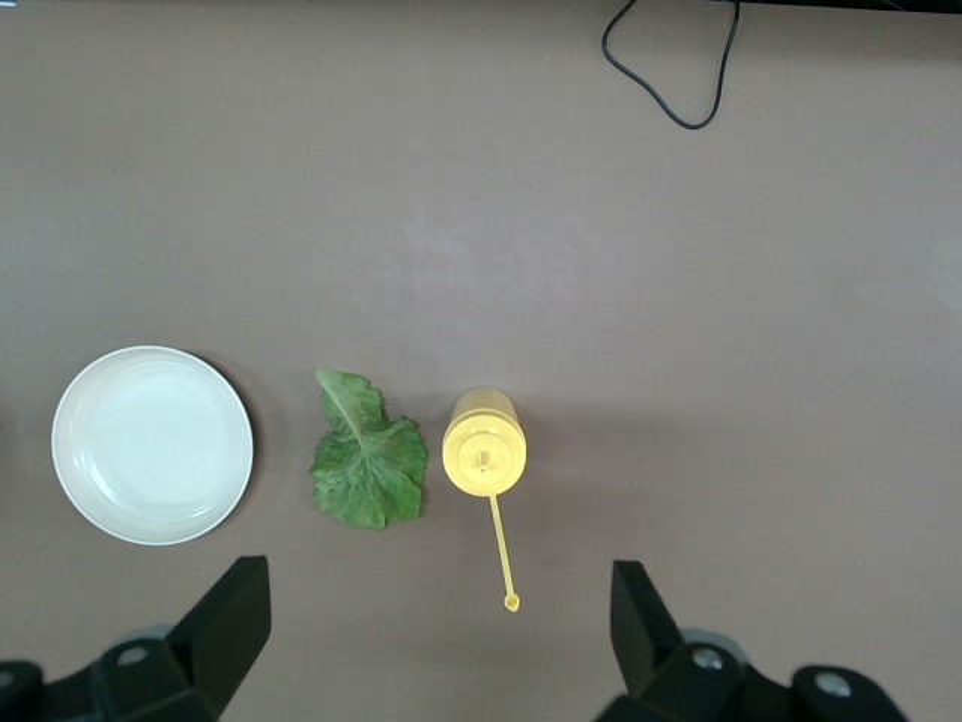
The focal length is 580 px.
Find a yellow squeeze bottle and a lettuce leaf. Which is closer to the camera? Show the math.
Yellow squeeze bottle: pixel (484, 450), depth ≈ 41.1 cm
Lettuce leaf: pixel (369, 459), depth ≈ 57.1 cm
Depths: 41.1 < 57.1
Closer to the camera: yellow squeeze bottle
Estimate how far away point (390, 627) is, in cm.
60.0
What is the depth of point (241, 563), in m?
0.143
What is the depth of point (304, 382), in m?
0.585
